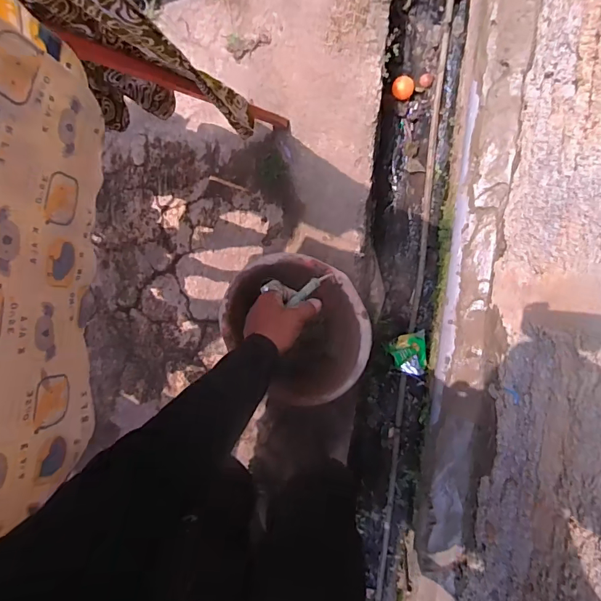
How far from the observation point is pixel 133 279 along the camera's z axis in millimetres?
1248

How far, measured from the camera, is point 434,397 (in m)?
1.170

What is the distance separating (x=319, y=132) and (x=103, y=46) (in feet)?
1.977

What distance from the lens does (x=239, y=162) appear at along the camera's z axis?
1.193 meters

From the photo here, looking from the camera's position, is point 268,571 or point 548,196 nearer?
point 548,196

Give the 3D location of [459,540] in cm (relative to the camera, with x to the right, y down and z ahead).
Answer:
(39.5, 59.8, 111.4)

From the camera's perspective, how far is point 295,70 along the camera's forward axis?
1156 millimetres

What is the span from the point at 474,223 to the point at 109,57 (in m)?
0.816

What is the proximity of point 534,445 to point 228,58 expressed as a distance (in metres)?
1.121

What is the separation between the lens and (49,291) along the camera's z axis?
0.402 meters

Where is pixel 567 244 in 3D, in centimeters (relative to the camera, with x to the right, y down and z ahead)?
(41.0, -8.7, 68.8)

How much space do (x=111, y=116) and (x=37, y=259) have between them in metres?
0.665

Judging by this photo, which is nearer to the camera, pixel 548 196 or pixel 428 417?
pixel 548 196

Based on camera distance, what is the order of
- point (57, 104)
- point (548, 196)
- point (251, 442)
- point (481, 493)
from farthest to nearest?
point (251, 442) → point (481, 493) → point (548, 196) → point (57, 104)

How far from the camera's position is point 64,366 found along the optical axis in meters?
0.425

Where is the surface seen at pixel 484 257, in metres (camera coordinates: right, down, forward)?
(0.430, -0.100, 1.047)

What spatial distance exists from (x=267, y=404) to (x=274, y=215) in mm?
524

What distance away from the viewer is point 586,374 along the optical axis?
598 millimetres

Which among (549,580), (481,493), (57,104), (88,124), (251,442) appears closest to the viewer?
(57,104)

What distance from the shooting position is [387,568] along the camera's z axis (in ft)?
4.783

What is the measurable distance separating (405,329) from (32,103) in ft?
3.811

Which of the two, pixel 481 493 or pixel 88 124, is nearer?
pixel 88 124

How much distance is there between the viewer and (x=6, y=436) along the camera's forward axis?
370 millimetres
